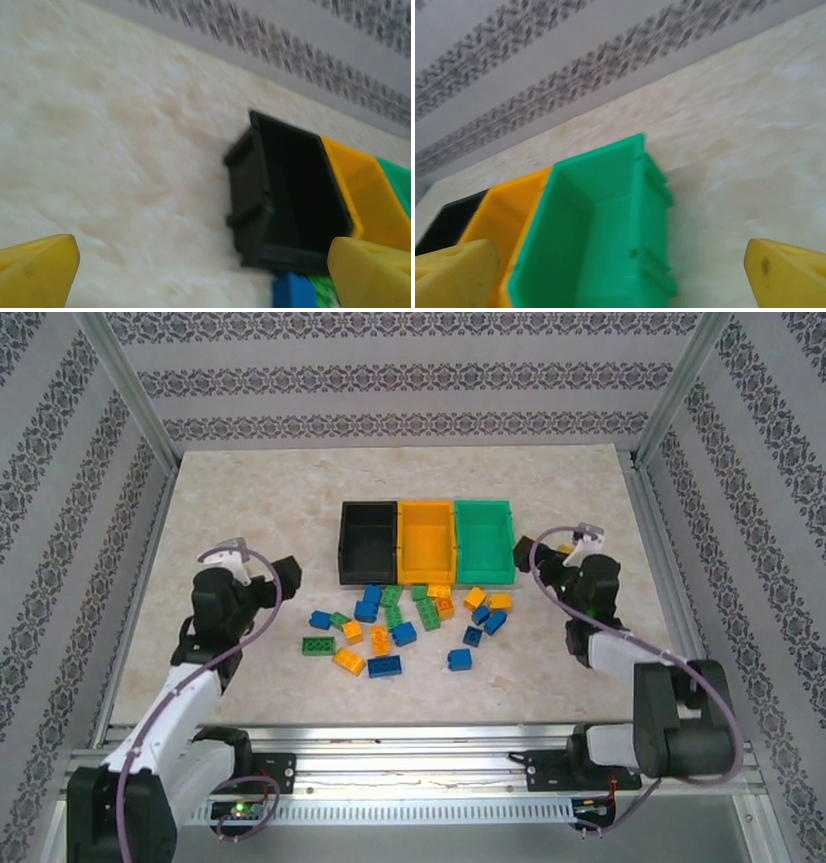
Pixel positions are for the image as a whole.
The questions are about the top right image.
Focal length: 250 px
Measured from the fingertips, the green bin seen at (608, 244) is 19.7 centimeters away.
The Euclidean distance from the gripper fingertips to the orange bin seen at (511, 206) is 30.8 centimeters.
